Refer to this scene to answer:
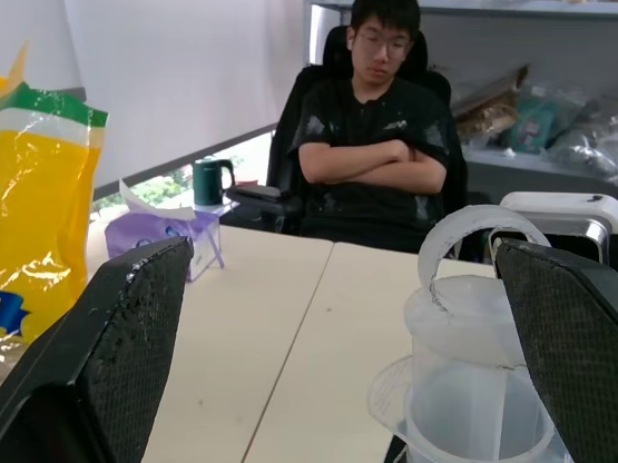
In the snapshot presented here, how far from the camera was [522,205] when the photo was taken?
7.12 inches

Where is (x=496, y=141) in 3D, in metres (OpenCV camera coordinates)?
(0.618, -0.297, 1.457)

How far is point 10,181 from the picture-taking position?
0.332 m

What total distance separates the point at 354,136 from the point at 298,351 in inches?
32.52

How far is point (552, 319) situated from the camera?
0.082 m

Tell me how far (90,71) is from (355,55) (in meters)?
0.649

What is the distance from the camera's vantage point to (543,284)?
0.278 feet

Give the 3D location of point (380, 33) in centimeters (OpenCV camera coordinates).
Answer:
(18.1, -50.6, 111.3)

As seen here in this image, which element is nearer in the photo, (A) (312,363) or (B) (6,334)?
(B) (6,334)

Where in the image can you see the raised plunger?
[478, 243]

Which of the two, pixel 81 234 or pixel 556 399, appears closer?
pixel 556 399

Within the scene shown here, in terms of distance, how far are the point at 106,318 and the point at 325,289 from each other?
50.6cm

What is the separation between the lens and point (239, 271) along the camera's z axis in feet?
1.942

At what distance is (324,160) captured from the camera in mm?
1134

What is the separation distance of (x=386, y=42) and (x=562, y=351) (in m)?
1.163

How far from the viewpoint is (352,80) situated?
121.3cm

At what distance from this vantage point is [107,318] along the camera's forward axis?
6.3 cm

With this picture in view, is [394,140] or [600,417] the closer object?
[600,417]
